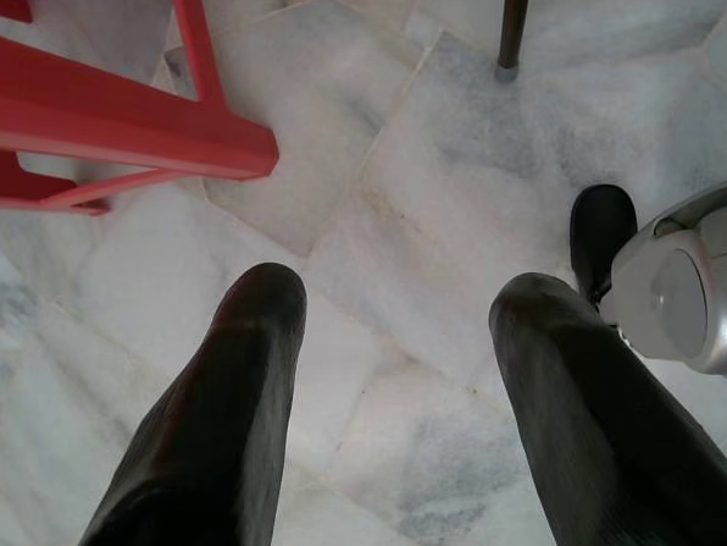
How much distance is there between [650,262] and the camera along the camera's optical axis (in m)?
0.300

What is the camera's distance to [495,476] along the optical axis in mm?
650

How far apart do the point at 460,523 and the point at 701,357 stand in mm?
531

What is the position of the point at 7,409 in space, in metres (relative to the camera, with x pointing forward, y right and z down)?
(0.885, -0.646, 0.248)

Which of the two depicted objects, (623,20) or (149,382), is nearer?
(623,20)

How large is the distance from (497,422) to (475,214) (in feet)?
0.888

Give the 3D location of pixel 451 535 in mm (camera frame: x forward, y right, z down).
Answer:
(685, 124, 370)

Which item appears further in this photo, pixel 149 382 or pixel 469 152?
pixel 149 382

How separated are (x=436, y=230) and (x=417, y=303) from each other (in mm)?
98

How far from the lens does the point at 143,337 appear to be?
2.494ft

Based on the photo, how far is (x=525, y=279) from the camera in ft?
0.324

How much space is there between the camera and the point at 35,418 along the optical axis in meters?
0.870

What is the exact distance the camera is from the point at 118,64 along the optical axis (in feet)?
2.226

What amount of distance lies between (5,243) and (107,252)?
0.207 metres

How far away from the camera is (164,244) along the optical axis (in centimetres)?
71.4

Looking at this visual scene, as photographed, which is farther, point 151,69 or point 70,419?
point 70,419

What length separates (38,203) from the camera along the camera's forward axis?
603 mm
